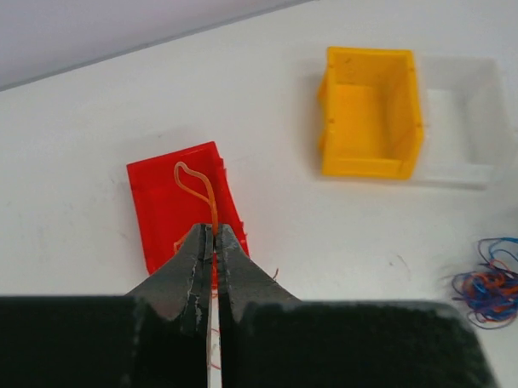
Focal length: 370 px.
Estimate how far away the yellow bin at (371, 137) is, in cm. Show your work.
True size ≈ 18.5 cm
Edges: (367, 176), (373, 50)
Size in pixels = √((373 − 367)² + (176 − 50)²) = 126 px
Depth = focal length × true size / size in pixels = 370 × 18.5 / 126 = 54.3 cm
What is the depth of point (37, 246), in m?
0.525
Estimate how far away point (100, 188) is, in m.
0.552
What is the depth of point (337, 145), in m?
0.555
